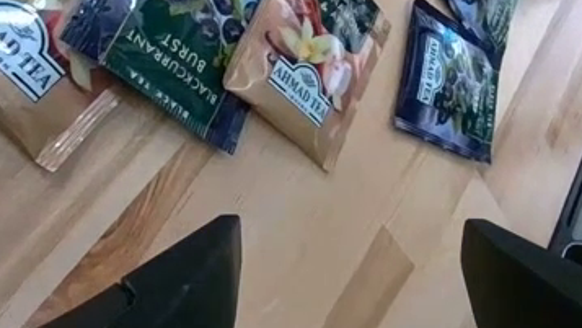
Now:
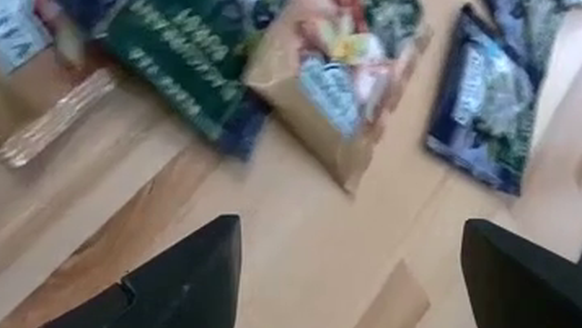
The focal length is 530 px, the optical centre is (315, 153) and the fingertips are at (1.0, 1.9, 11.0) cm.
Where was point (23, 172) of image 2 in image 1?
[55, 176]
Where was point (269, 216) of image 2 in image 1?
[259, 197]
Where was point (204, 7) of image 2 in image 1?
[183, 30]
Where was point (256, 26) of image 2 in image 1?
[229, 41]
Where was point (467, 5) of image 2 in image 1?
out of view
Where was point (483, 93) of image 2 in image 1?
[443, 74]
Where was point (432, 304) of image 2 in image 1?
[416, 266]
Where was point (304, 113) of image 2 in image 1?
[278, 108]
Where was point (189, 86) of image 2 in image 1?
[178, 96]
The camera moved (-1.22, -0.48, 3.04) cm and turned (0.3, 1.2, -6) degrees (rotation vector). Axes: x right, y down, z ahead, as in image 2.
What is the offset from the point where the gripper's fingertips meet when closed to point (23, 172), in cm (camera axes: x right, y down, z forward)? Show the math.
Same point in image 1: (55, 176)
Lens distortion: small
Corrected for the turn = (55, 176) rotated by (-0.3, -1.2, 6) degrees = (40, 151)
Disparity in y = 151 - 172 = -21 px
Pixels from centre = 151 - 153 = -2 px
Depth = (focal length * move down - pixels from centre * move ahead) / disparity = (530 * (-0.48) - (-2) * 3.04) / (-21) = (-254.4 - (-6.08)) / (-21) = -248.32 / (-21) = 11.8 cm
Right of the camera = (x - centre x) * depth / focal length = (23 - 315) * 11.8 / 530 = -6.5 cm
Down from the camera = (y - centre y) * depth / focal length = (172 - 153) * 11.8 / 530 = 0.4 cm
From the fingertips = (right, down, depth) - fingertips = (-6.5, 0.4, 11.8) - (1.0, 1.9, 11.0) = (-7.5, -1.5, 0.8) cm
Between the fingers? no
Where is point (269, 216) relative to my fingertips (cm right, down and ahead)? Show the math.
Same point in image 1: (259, 197)
Lens distortion: small
Corrected for the turn = (259, 197) rotated by (-0.3, -1.2, 6) degrees = (243, 193)
Disparity in x = 243 - 269 = -26 px
Pixels from centre = 243 - 315 = -72 px
Depth = (focal length * move right - pixels from centre * move ahead) / disparity = (530 * (-1.22) - (-72) * 3.04) / (-26) = (-646.6 - (-218.88)) / (-26) = -427.72 / (-26) = 16.5 cm
Right of the camera = (x - centre x) * depth / focal length = (269 - 315) * 16.5 / 530 = -1.4 cm
Down from the camera = (y - centre y) * depth / focal length = (216 - 153) * 16.5 / 530 = 2.0 cm
From the fingertips = (right, down, depth) - fingertips = (-1.4, 2.0, 16.5) - (1.0, 1.9, 11.0) = (-2.4, 0.1, 5.5) cm
Between the fingers? no
